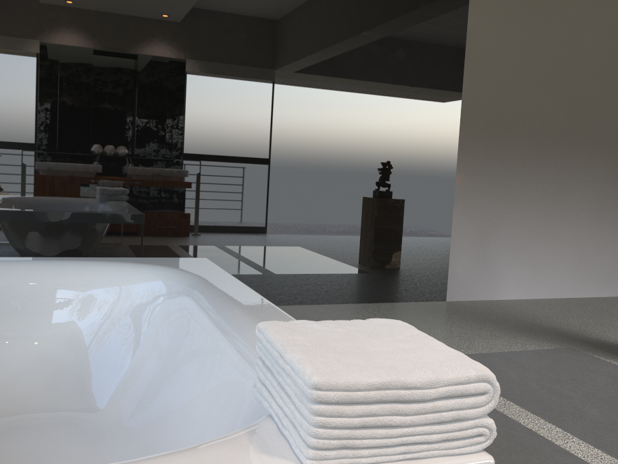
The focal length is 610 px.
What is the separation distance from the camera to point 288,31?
3930 mm

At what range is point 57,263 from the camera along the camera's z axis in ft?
7.73

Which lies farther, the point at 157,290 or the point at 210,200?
the point at 210,200

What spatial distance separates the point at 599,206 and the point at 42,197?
4256 mm

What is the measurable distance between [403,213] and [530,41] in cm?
167

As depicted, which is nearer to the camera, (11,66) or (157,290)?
(157,290)

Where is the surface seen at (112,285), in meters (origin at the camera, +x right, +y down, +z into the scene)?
(-0.76, 0.21, 2.34)

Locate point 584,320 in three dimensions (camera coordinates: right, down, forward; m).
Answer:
(1.90, 0.61, 4.25)

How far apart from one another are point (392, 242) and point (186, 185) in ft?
5.05

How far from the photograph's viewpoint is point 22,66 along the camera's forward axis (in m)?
3.38

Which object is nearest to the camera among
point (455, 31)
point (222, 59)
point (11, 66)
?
point (11, 66)

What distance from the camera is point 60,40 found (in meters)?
3.44

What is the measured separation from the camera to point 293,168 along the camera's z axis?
4.05 m

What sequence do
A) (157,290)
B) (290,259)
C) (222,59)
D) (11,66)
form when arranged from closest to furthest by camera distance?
(157,290)
(11,66)
(222,59)
(290,259)

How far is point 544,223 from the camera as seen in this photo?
4.89 metres

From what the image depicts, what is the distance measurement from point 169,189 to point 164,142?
0.29m

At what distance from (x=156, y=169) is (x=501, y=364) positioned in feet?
7.42

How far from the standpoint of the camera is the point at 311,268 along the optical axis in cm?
417

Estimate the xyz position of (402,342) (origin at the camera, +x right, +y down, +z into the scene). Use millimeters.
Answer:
(156, 183, 1018)

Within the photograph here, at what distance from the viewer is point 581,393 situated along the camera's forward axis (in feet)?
8.94

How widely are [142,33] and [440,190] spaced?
7.63ft

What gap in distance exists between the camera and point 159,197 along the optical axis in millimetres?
3741

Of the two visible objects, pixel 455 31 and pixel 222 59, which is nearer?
pixel 222 59
